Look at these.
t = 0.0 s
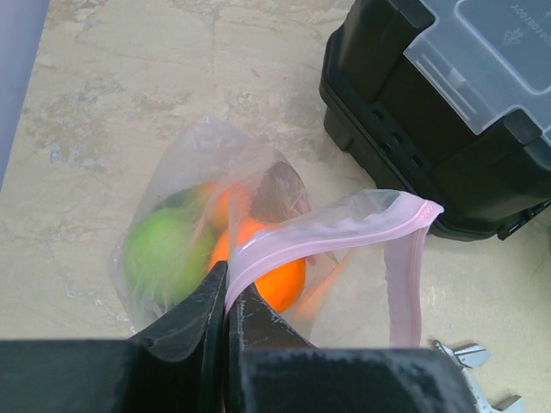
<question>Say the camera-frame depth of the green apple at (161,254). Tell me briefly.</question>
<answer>Roughly 0.298 metres.</answer>
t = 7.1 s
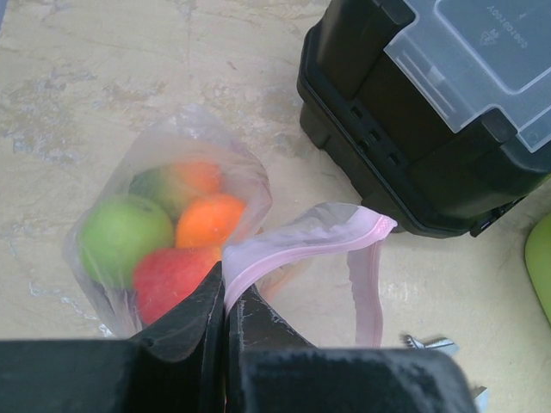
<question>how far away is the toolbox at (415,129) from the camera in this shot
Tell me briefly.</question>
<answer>The camera is 0.265 metres from the toolbox at (415,129).</answer>
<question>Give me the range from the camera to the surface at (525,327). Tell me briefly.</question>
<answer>The camera is 0.415 metres from the surface at (525,327).</answer>
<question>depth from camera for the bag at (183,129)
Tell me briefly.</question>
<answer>0.419 metres.</answer>
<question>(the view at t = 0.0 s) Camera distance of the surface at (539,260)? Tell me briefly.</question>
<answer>The surface at (539,260) sits about 0.415 metres away.</answer>
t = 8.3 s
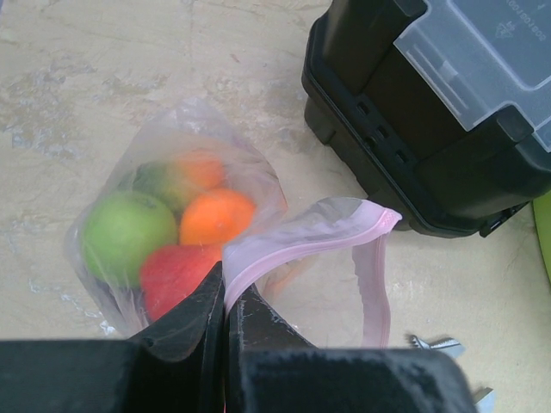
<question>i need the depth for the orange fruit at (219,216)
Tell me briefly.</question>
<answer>The orange fruit at (219,216) sits about 0.294 metres away.</answer>
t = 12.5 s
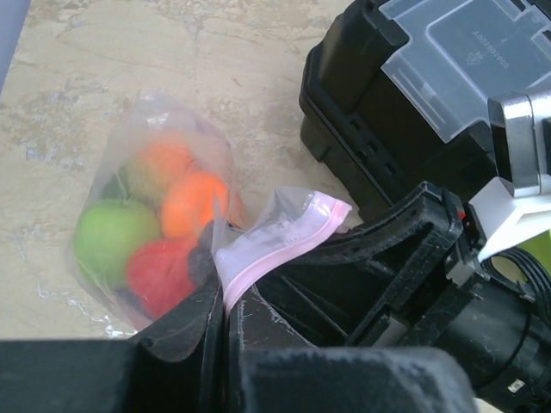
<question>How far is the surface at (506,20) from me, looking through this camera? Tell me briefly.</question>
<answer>About 0.278 metres.</answer>
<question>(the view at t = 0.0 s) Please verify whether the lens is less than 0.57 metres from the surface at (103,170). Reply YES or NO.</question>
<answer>YES</answer>
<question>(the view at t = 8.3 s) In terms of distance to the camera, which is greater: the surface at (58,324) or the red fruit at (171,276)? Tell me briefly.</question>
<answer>It would be the surface at (58,324).</answer>
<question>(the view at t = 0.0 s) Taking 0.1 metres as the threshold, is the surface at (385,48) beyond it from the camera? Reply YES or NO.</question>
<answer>YES</answer>
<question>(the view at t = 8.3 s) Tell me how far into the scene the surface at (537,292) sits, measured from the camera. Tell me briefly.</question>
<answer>About 0.415 metres.</answer>
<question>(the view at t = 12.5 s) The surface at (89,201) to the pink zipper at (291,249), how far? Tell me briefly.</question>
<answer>I get 0.339 metres.</answer>
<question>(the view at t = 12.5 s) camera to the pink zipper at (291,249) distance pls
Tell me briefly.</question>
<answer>Approximately 0.135 metres.</answer>
